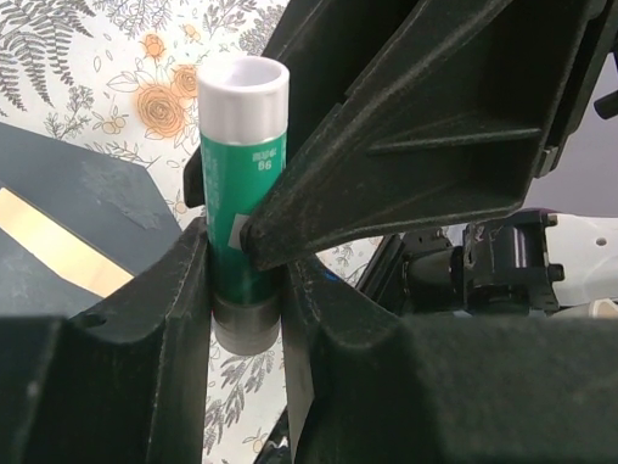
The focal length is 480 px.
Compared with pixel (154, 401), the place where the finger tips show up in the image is higher.
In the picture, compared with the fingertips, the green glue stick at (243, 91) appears higher.
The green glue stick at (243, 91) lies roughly 6.8cm from the fingertips.
